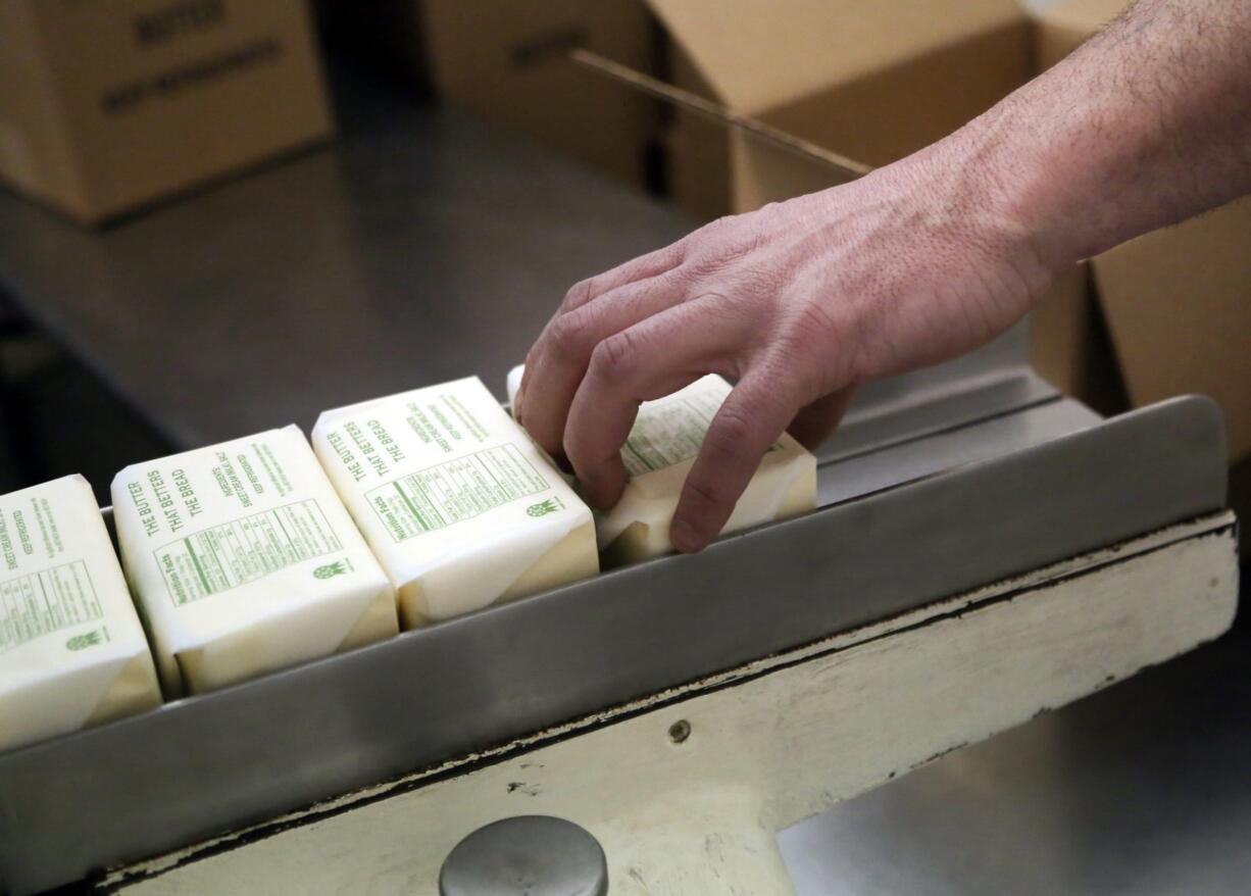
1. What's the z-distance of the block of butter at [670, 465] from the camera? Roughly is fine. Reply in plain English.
The estimated depth of the block of butter at [670, 465] from the camera is 62 centimetres.
